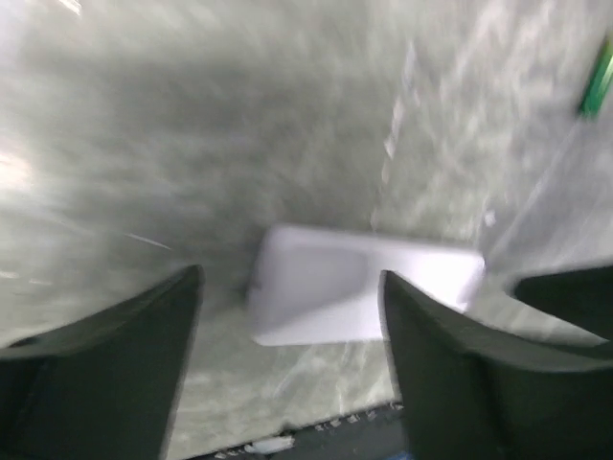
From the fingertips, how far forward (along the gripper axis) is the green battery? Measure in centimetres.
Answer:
11.0 cm.
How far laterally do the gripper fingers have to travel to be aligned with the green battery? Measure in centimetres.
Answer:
Right: 16.5 cm.
